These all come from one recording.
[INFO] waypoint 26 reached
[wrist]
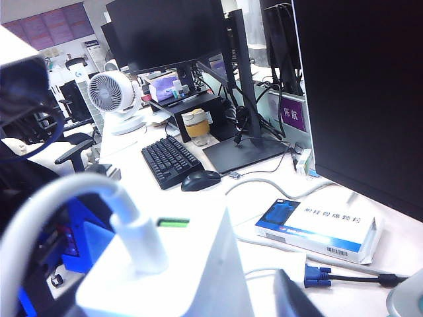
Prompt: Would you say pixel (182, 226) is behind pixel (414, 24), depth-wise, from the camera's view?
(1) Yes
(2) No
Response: 2

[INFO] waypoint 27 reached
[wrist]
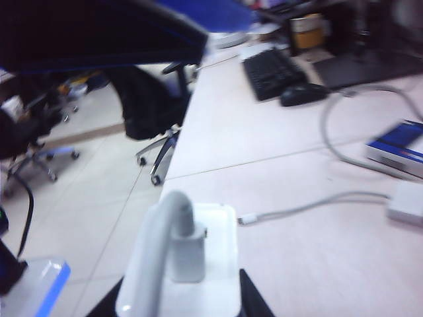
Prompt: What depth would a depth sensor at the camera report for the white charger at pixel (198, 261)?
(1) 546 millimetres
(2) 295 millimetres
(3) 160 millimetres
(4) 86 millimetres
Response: 4

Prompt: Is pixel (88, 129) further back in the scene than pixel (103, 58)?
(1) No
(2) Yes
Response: 2

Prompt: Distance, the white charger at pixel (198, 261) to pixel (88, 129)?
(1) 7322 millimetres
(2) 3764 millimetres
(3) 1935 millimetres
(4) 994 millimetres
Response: 2

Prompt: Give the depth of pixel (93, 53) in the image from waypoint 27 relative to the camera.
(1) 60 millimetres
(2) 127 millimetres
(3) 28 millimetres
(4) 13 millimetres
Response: 2

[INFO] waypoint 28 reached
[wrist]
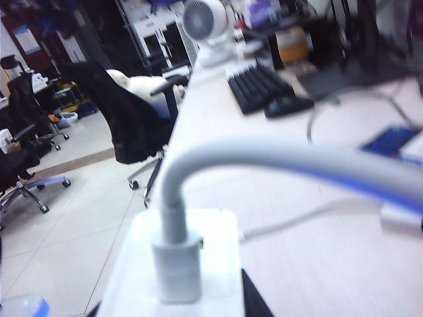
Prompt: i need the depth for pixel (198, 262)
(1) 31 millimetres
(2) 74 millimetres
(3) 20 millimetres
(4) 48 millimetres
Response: 2

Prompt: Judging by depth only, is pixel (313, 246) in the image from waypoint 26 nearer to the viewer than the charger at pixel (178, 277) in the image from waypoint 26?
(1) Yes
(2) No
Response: 2

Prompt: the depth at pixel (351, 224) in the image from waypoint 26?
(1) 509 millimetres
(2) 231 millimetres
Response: 1

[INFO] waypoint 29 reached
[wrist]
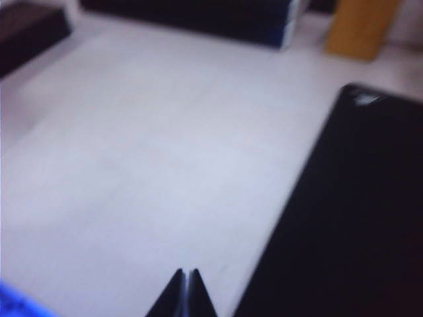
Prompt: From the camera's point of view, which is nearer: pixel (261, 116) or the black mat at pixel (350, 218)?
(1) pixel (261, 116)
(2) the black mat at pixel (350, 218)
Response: 2

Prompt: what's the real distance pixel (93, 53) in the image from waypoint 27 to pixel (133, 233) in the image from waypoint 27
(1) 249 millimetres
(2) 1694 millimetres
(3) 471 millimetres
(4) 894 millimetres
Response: 2

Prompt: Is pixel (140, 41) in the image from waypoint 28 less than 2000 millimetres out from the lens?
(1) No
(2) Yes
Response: 1

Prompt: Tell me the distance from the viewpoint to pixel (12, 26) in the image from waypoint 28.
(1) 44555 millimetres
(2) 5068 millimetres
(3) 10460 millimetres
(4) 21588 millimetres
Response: 2

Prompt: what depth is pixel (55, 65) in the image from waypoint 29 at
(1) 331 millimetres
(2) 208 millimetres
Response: 1

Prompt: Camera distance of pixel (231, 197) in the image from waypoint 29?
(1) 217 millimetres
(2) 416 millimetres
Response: 1

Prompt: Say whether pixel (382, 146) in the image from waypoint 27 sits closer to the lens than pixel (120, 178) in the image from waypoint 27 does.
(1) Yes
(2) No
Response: 1

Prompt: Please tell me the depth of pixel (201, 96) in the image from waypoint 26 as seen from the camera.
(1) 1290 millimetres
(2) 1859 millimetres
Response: 1

